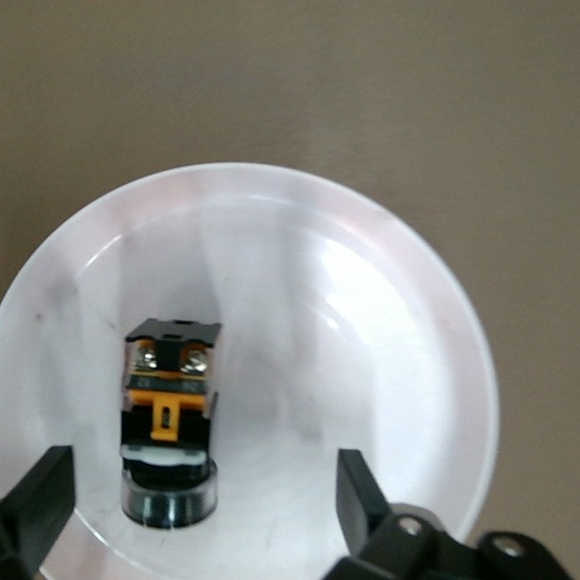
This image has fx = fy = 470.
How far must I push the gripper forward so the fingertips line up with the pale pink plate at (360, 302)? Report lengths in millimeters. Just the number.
17
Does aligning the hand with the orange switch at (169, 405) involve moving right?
No
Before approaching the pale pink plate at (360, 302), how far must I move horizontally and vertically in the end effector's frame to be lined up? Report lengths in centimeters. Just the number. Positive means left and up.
(-5.6, 5.4)
